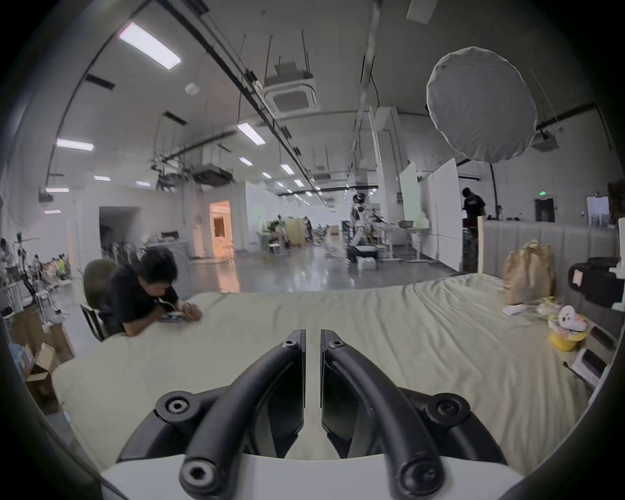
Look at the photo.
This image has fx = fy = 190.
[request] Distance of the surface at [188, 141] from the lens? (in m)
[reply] 4.841m
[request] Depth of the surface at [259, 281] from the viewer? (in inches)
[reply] 136.3in
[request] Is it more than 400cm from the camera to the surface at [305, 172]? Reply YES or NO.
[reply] YES
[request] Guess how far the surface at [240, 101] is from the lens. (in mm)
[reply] 3449mm
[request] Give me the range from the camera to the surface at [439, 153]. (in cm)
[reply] 556.6cm
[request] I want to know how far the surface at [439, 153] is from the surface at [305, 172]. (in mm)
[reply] 5627mm
